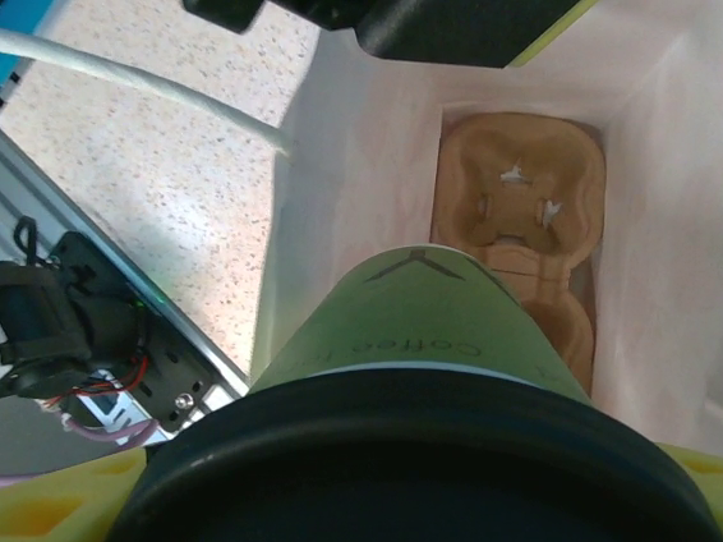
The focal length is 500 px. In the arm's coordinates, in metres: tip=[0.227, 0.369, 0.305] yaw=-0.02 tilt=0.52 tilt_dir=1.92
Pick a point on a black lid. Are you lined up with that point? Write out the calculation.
Black lid: pixel (386, 474)
Where the gripper would land: (484, 336)
Error right in the image ≈ 0.006 m, ignoring height (the point only appears left of the landing spot because of the viewpoint)
Error up in the image ≈ 0.012 m, ignoring height (the point only appears below the landing spot because of the viewpoint)
Image right, in the arm's axes = (cos(yaw), sin(yaw)) = (cos(-0.02), sin(-0.02)) = (1.000, -0.020)
Image up, in the arm's axes = (-sin(yaw), cos(yaw)) = (0.020, 1.000)
Move = error right · image right + error up · image up = 0.006 · (1.000, -0.020) + 0.012 · (0.020, 1.000) = (0.006, 0.012) m
New position = tip + move = (0.227, 0.369) + (0.006, 0.012) = (0.233, 0.381) m
Distance to move = √(0.006² + 0.012²) = 0.013 m
Lined up (within 0.02 m)? 0.013 < 0.02, so yes
